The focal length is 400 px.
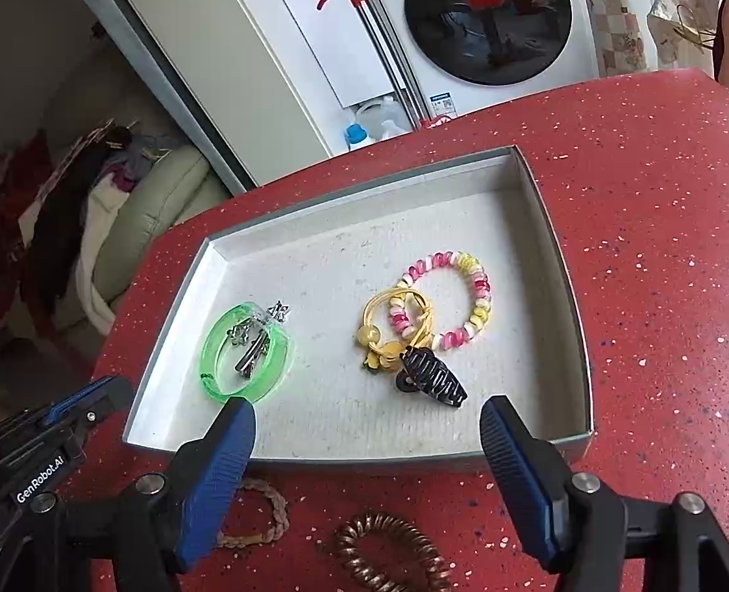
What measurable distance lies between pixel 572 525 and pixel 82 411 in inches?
8.76

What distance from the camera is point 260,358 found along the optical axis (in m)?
0.273

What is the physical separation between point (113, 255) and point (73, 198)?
29.2 centimetres

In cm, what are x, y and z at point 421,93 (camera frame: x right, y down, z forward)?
(17.9, -63.9, 113.6)

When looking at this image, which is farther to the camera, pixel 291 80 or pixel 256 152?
pixel 256 152

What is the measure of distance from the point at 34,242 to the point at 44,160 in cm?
82.6

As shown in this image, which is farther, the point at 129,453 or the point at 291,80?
the point at 291,80

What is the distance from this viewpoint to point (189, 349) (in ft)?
1.036

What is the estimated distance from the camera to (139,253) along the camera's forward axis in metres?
0.883

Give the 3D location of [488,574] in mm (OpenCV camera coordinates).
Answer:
(55, 122, 139)

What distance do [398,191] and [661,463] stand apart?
10.05 inches

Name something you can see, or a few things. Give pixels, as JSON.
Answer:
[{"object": "braided bracelet", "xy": [278, 515]}, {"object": "pink-yellow coil bracelet", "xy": [478, 287]}, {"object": "yellow hair tie", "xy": [377, 333]}, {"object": "brown coil hair tie", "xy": [393, 560]}]

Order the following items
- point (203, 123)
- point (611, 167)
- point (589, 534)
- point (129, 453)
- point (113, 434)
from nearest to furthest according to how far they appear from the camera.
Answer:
point (589, 534) < point (611, 167) < point (129, 453) < point (113, 434) < point (203, 123)

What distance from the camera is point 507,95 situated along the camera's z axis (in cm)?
109.2

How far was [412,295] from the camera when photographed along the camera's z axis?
0.827ft

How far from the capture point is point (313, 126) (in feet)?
3.232

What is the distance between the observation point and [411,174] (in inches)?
11.41

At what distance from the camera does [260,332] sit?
29.2cm
